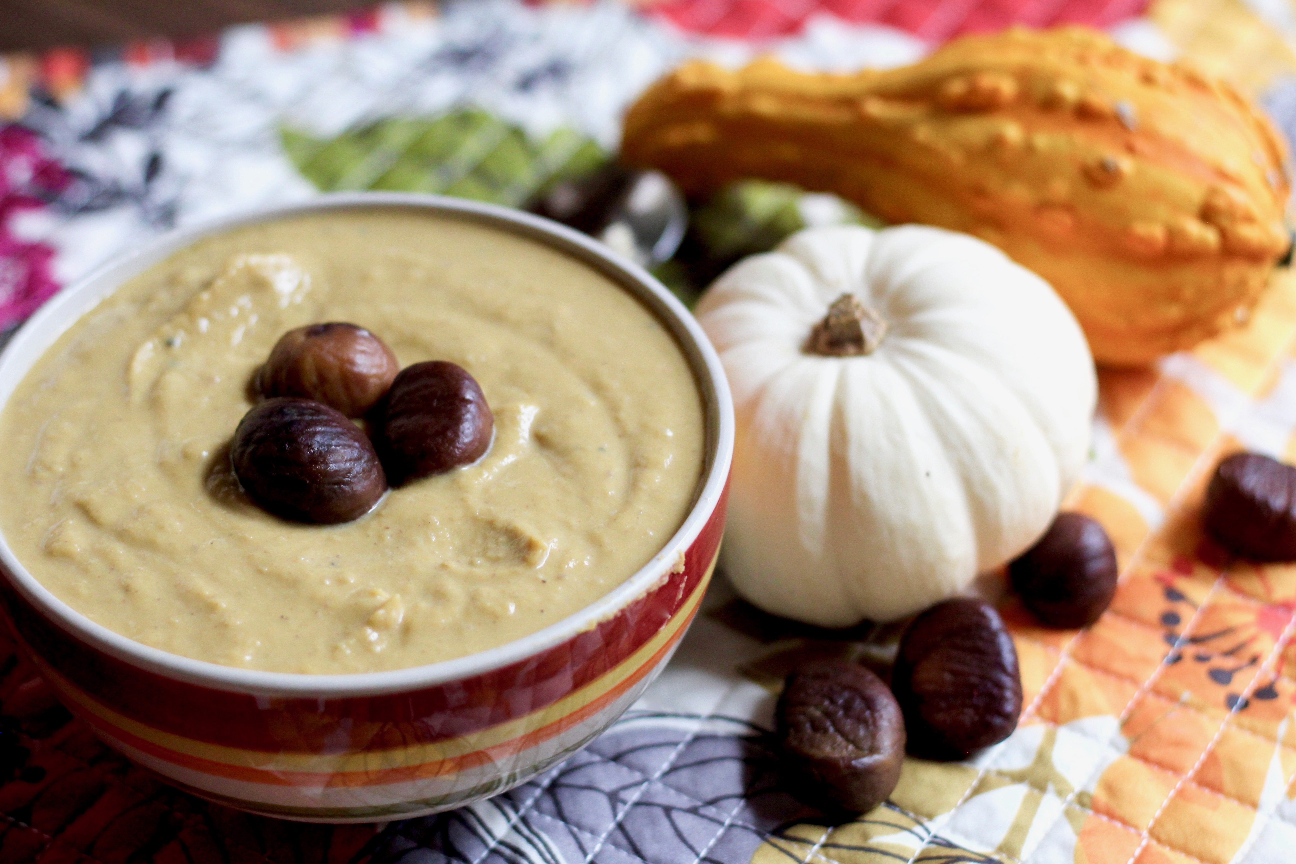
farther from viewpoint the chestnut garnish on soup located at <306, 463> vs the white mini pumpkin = white mini pumpkin
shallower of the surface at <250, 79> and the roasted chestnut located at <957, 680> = roasted chestnut located at <957, 680>
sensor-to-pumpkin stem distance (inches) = 13.0
